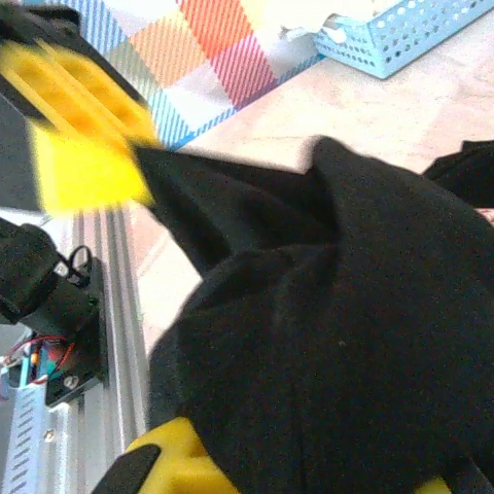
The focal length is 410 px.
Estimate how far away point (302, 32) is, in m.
0.653
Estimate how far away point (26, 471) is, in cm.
36.8
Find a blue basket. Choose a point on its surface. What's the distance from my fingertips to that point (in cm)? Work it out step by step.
Where the fingertips would meet: pixel (291, 400), depth ≈ 9.3 cm
Blue basket: pixel (387, 43), depth ≈ 50.2 cm
Forward = object depth - fingertip depth = 50.2 - 9.3 = 40.9 cm
Right of the fingertips ≈ 12.6 cm
Down from the fingertips ≈ -29.1 cm
Straight-line distance = sqrt(forward^2 + right^2 + down^2) = sqrt(40.9^2 + 12.6^2 + (-29.1)^2) = 51.8 cm
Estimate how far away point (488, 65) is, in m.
0.469
